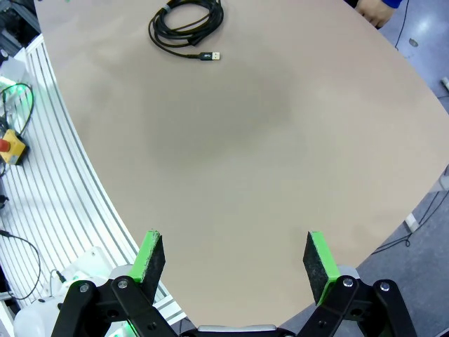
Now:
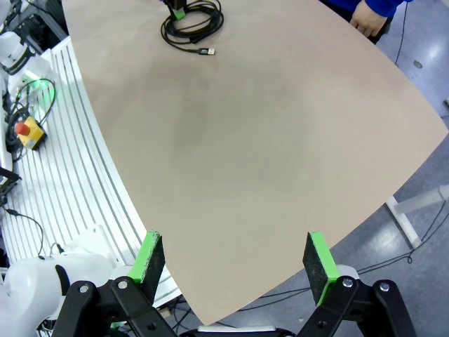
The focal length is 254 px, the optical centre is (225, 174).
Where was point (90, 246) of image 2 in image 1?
[91, 270]
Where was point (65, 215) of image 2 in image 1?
[59, 236]
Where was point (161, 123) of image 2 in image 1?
[155, 145]
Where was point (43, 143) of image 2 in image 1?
[26, 157]
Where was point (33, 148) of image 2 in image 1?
[16, 163]
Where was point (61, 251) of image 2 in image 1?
[62, 279]
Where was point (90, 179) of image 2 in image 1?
[81, 197]
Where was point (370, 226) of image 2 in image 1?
hidden
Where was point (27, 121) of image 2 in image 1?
[6, 135]
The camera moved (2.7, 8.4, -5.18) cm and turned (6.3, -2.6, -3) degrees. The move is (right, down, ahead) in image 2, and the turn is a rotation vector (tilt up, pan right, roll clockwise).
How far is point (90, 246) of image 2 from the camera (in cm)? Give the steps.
Match in image 1: (91, 270)
Lens distortion: too large to triangulate
Depth ≈ 53.7 cm
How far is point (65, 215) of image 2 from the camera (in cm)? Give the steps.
Match in image 1: (59, 236)
Lens distortion: too large to triangulate
Depth ≈ 58.4 cm
